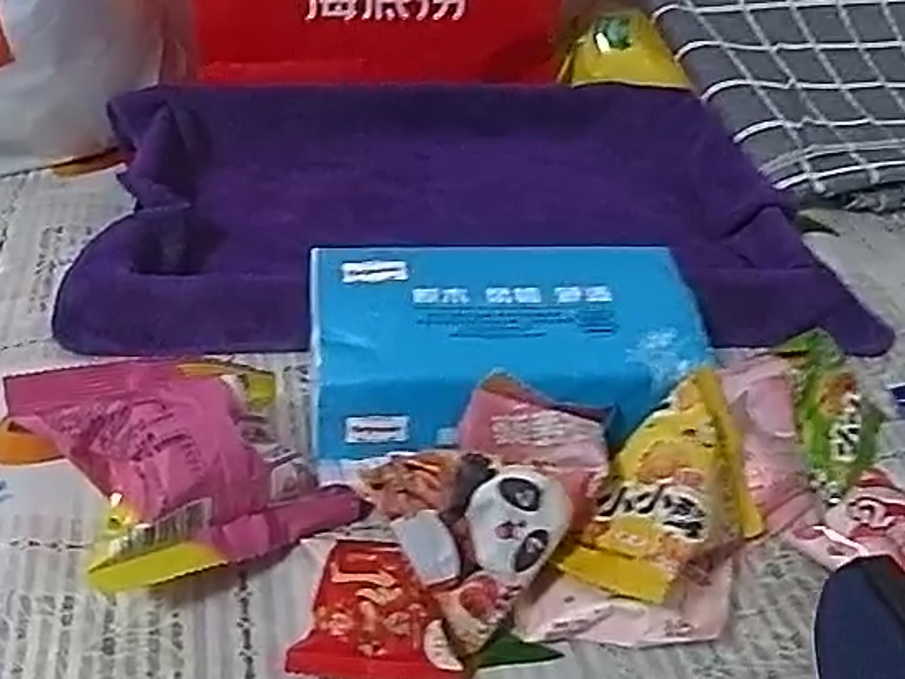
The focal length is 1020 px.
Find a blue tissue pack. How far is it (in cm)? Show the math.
Position in the image: (496, 341)
Endpoints: (311, 357), (713, 357)
Size in pixels = 713 - 311 = 402 px
True size ≈ 15.1 cm
Distance = focal length · true size / size in pixels = 1020 · 15.1 / 402 = 38.3 cm
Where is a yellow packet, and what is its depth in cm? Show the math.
Position in the image: (622, 51)
Endpoints: (564, 46), (671, 49)
Size in pixels = √((671 - 564)² + (49 - 46)²) = 107 px
True size ≈ 7.1 cm
Distance = focal length · true size / size in pixels = 1020 · 7.1 / 107 = 67.7 cm
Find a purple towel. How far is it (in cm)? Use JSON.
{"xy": [415, 184], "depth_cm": 57.0}
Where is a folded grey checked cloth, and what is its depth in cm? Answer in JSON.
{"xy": [859, 68], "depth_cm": 64.4}
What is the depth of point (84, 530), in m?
0.362
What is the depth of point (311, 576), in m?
0.352
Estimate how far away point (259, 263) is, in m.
0.503
